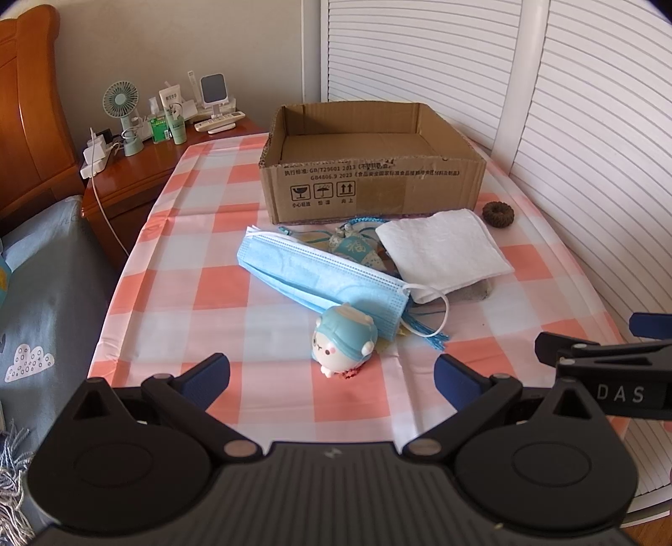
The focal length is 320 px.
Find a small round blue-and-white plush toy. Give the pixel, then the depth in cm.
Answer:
(345, 336), 21.2 cm

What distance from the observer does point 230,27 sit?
710 mm

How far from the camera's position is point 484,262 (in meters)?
0.265

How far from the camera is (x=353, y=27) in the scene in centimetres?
70.7

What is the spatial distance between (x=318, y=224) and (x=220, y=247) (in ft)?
0.380

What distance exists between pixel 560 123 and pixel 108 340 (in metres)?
0.676

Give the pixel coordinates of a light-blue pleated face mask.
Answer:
[319, 277]

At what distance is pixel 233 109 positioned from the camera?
778mm

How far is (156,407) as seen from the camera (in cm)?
7.3

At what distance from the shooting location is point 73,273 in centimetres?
45.7

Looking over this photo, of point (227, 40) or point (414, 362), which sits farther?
point (227, 40)

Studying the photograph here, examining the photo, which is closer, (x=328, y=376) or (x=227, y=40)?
(x=328, y=376)

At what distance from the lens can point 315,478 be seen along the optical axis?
4.9cm

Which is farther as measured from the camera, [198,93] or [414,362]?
[198,93]

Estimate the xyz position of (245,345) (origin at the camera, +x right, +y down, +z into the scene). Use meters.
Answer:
(-0.074, 0.054, 0.256)

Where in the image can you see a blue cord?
[367, 219]

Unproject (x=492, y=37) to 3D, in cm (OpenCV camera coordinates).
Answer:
(30.3, -46.4, 40.1)

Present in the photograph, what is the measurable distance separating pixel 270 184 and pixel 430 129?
1.031ft

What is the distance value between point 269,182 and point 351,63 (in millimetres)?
771

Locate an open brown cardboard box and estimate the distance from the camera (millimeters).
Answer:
(370, 185), 326 millimeters

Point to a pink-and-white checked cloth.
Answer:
(202, 290)

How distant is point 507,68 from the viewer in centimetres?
41.6
